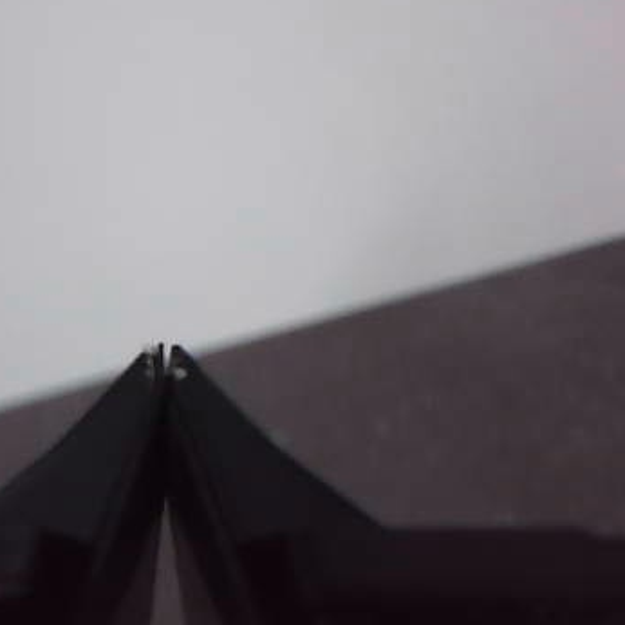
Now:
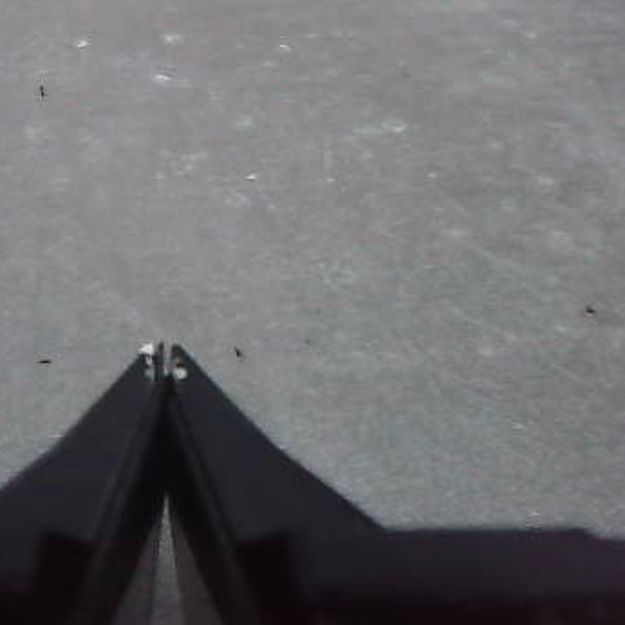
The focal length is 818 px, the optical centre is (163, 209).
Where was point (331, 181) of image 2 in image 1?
hidden
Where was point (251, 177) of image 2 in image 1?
hidden
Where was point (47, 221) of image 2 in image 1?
out of view
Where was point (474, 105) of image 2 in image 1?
[559, 477]
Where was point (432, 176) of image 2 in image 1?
hidden
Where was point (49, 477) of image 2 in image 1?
on the gripper
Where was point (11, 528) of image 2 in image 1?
on the gripper
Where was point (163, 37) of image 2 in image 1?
hidden
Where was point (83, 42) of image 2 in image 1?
hidden
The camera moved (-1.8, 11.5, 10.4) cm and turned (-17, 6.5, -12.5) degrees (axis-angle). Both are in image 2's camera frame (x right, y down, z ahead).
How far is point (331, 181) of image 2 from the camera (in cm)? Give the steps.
In image 1: hidden, so can't triangulate
Depth ≈ 42.0 cm
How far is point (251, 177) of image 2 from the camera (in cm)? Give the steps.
In image 1: hidden, so can't triangulate
Depth ≈ 42.2 cm
